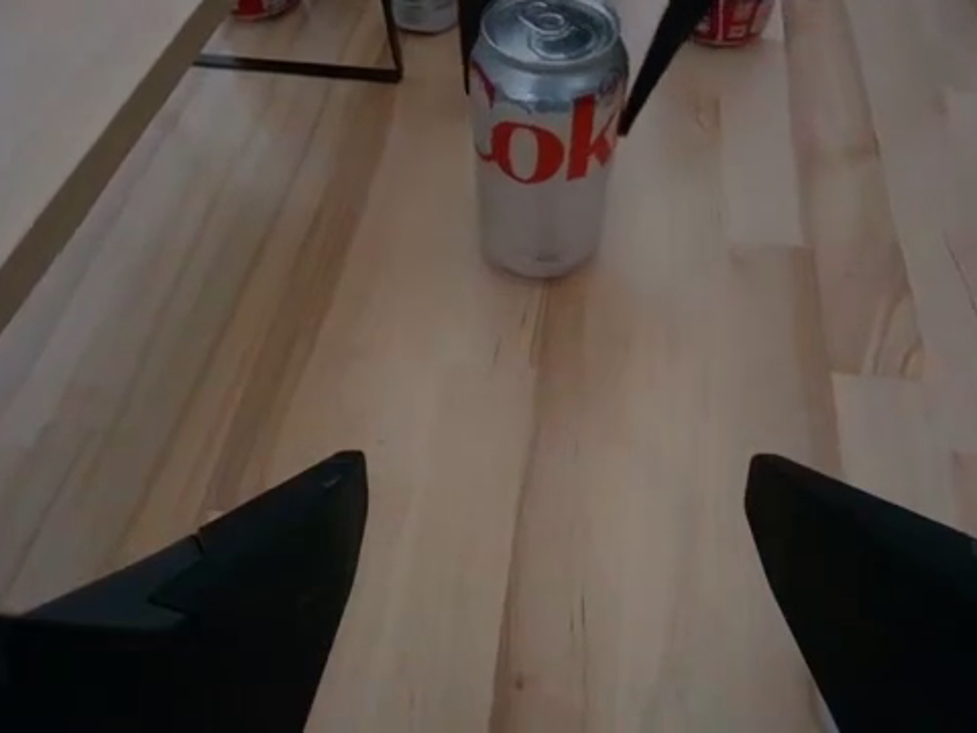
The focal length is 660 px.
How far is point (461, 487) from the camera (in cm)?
28.7
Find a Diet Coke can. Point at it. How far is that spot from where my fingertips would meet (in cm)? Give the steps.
Where the fingertips would meet: pixel (564, 487), depth ≈ 11.0 cm
Diet Coke can: pixel (550, 68), depth ≈ 24.7 cm
Ahead = object depth − fingertip depth = 24.7 − 11.0 = 13.7 cm
Right of the fingertips ≈ 0.8 cm
Down from the fingertips ≈ -13.4 cm
Total distance = √(ahead² + right² + down²) = √(13.7² + 0.8² + (-13.4)²) = 19.2 cm
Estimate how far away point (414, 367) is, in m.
0.320
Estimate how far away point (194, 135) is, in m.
0.416
